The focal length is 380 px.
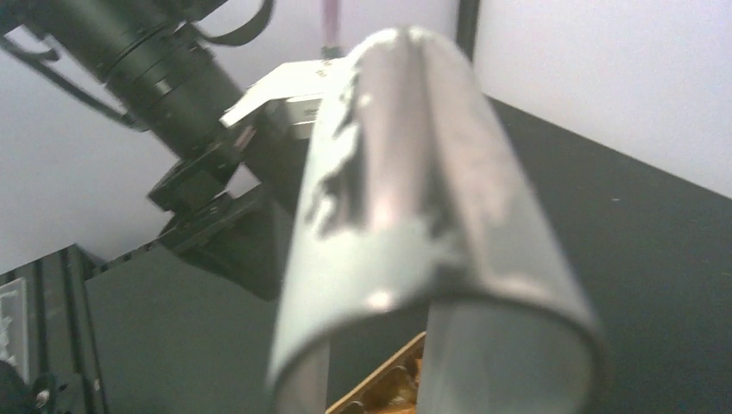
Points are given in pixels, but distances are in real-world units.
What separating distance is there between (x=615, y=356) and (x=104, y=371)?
0.490 m

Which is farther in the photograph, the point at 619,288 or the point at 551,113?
the point at 551,113

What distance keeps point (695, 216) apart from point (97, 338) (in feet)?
2.328

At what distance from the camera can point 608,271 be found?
408 mm

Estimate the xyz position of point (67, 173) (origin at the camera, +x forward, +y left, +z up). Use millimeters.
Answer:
(454, 361, 42)

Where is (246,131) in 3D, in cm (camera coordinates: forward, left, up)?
(18.7, 5.8, 3.8)

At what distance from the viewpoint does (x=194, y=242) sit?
19.1cm

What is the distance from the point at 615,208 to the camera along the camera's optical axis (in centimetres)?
47.6

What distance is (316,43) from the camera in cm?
55.6

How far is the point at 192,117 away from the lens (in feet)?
0.627

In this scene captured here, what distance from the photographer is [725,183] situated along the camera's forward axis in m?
0.494

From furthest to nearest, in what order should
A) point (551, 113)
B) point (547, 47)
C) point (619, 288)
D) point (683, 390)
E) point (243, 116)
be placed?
point (551, 113), point (547, 47), point (619, 288), point (683, 390), point (243, 116)

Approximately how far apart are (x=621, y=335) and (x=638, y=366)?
0.099ft

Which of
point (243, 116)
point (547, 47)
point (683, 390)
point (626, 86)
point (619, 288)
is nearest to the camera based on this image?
point (243, 116)

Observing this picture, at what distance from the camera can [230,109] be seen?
196 mm

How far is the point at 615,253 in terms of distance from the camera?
42.6 cm

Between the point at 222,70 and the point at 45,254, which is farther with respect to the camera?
the point at 45,254

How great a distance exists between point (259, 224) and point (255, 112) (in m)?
0.057

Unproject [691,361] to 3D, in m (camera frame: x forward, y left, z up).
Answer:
(0.332, -0.296, -0.138)

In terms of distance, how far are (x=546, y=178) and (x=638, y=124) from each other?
16.7 cm

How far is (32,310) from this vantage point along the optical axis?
42.7 cm

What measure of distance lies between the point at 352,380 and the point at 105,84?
296mm

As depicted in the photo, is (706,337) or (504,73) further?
(504,73)
